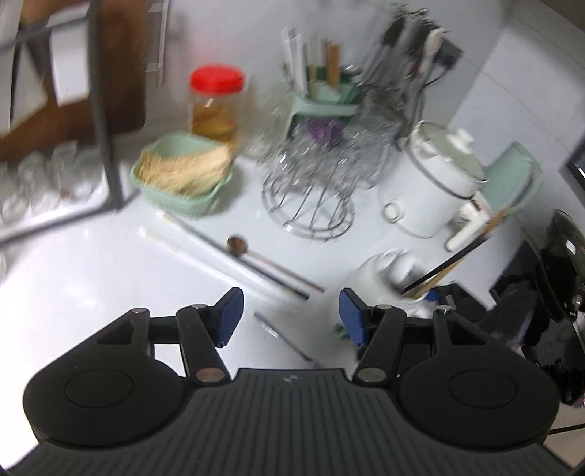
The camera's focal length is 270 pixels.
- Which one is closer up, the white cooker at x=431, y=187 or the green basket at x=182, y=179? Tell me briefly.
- The closer one is the green basket.
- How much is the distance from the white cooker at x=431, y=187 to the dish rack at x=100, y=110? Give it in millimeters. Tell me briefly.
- Around 503 mm.
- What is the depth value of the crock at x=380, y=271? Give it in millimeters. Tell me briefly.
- Approximately 272 mm.
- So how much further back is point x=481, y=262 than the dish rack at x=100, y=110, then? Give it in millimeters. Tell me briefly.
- Roughly 304 mm farther from the camera.
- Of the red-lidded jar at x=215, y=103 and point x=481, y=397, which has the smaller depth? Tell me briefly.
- Point x=481, y=397.
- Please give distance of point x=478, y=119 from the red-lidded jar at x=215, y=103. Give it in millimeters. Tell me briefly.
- Roughly 973 mm in a straight line.
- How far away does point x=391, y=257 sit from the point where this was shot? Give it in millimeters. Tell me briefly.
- About 278 mm from the camera.
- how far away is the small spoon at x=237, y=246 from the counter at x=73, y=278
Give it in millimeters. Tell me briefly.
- ~247 mm
